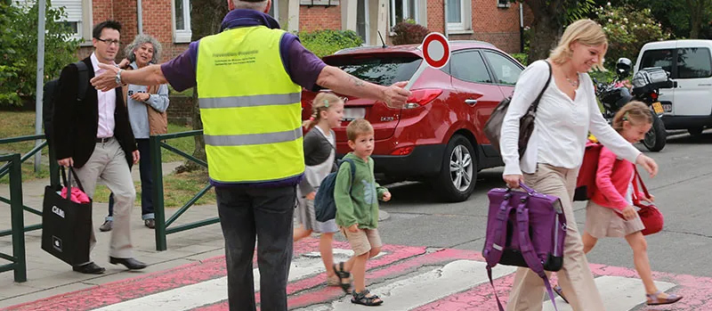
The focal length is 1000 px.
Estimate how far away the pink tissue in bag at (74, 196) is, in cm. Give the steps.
Endpoints: (61, 189), (90, 200)
Real size ≈ 23.3 cm
Size in pixels = sqrt((90 - 61)^2 + (200 - 189)^2) = 31 px
Depth = focal length * real size / size in pixels = 1000 * 23.3 / 31 = 751.6 cm
